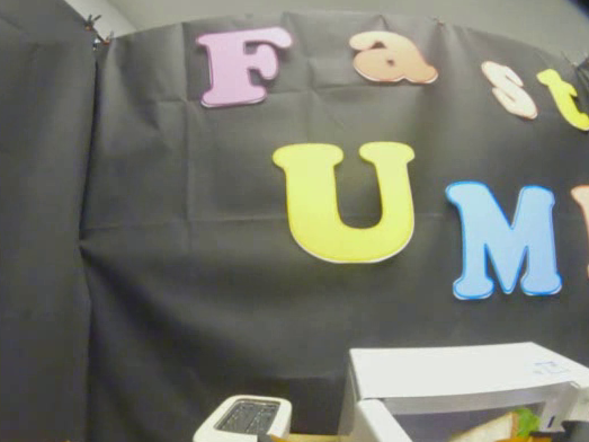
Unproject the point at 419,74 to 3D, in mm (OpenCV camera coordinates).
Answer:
(420, -503, 977)

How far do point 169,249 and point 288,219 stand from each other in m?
0.30

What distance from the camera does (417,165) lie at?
916 millimetres

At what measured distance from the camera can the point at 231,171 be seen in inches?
36.05

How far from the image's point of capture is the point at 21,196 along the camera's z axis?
2.006ft

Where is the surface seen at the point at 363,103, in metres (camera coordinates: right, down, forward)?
(0.217, -0.375, 0.971)

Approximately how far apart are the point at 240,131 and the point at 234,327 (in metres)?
0.58

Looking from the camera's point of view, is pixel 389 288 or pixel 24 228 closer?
pixel 24 228

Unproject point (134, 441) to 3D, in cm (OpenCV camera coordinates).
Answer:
(-39.5, 68.6, 73.9)

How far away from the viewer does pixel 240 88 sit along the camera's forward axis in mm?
1008

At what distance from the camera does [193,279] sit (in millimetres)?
820

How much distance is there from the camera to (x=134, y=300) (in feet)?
2.62

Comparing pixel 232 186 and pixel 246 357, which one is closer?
pixel 246 357

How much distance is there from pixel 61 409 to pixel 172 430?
0.32m

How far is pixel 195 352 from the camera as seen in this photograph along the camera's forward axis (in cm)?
78.7

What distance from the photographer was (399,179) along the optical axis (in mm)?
903

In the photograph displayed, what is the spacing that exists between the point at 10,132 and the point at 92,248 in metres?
0.40

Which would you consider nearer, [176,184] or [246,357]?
[246,357]

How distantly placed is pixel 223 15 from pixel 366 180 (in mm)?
860

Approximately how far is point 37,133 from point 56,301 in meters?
0.47

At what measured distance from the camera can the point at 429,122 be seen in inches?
37.01
